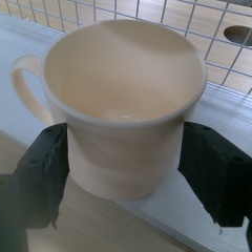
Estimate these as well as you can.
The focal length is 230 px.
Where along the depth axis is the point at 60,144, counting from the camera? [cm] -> ~8.2cm
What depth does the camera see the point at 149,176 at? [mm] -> ~135mm
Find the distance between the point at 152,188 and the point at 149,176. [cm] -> ~3.3cm
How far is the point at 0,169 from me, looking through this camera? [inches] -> ~7.5in
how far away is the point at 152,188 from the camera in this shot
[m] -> ~0.164m
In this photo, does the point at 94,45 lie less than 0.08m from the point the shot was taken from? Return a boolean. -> false
